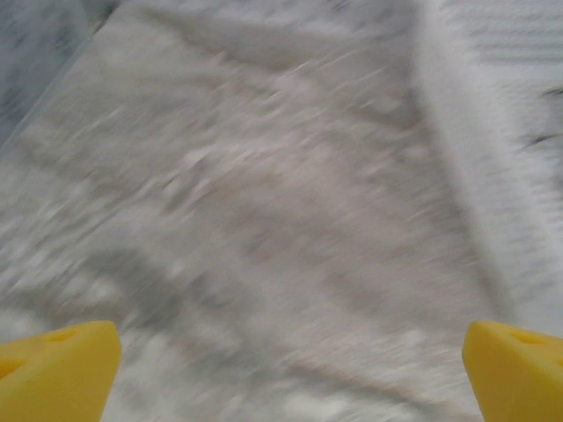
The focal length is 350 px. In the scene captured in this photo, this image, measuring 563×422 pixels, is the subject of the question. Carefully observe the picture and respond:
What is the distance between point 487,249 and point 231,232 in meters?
0.199

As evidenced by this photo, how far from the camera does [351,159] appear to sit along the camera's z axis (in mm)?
318

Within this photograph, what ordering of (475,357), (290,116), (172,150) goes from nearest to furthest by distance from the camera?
(475,357) < (172,150) < (290,116)

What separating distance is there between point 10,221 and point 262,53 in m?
0.294

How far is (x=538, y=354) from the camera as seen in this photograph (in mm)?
70

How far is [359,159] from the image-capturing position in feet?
1.044

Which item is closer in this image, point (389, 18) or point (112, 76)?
point (112, 76)

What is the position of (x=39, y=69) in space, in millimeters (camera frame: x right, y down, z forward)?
(-276, -159, 381)

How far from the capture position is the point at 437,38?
30.1 centimetres

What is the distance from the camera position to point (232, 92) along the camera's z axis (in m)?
0.355

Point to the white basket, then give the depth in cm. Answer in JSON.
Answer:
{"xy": [501, 132], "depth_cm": 20.5}

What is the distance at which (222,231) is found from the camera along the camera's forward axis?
27.3 centimetres

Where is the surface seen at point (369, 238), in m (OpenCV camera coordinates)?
(0.067, 0.022, 0.277)

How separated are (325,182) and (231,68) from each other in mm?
176

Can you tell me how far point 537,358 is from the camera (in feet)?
0.226

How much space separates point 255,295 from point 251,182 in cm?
10.0

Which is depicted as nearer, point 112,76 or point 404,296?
point 404,296

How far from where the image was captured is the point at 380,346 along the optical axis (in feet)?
0.773
